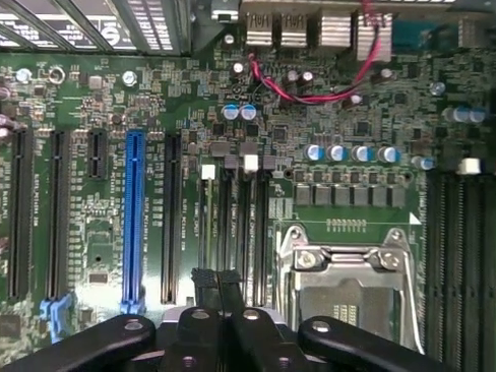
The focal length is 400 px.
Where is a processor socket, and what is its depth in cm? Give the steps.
Position in the image: (357, 285)
Edge pixels: (280, 285), (414, 289)
Size in the image = sqrt((414 - 280)**2 + (289 - 285)**2) = 134 px
Physical size ~ 7.2 cm
Distance from the camera = focal length * physical size / size in the image = 400 * 7.2 / 134 = 21.5 cm
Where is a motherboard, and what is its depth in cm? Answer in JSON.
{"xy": [133, 173], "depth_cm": 21.1}
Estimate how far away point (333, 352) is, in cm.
8.6
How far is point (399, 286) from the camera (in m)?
0.21
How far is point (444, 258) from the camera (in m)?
0.22
